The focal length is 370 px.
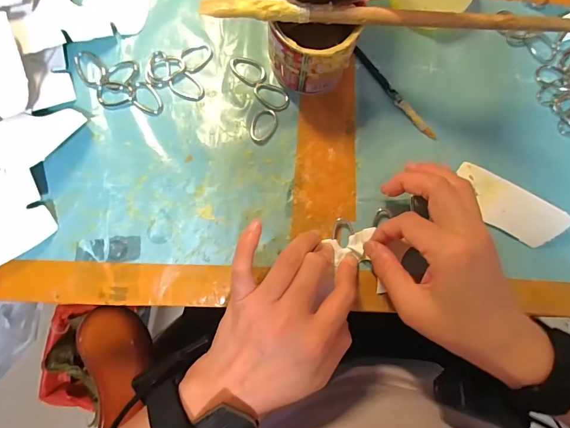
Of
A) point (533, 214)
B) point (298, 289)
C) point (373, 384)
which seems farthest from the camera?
point (373, 384)

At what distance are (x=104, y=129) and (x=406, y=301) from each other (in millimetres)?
264

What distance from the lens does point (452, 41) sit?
310mm

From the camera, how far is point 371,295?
0.295 m

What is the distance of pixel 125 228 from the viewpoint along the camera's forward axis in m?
0.298

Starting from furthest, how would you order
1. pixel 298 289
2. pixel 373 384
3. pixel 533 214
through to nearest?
pixel 373 384, pixel 533 214, pixel 298 289

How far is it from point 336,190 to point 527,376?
0.182 meters

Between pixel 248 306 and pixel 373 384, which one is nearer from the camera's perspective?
pixel 248 306

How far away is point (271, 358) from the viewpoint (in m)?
0.243

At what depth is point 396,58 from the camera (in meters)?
0.308

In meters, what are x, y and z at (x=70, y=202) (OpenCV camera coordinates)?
(-0.166, -0.009, 0.298)

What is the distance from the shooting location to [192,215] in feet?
0.976

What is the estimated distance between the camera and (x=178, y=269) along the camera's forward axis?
0.299 meters

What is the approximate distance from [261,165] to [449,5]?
7.80 inches

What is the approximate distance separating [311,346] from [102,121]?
235mm

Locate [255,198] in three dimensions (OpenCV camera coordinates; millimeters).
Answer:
(-23, -13, 301)

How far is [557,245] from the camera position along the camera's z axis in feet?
0.985

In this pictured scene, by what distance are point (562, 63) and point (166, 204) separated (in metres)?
0.363

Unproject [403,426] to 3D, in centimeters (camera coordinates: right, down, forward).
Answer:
(9.5, 16.8, 28.7)

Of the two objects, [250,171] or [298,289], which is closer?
[298,289]

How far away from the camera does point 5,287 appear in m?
0.293

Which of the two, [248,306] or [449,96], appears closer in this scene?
[248,306]

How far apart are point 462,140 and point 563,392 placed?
0.197m
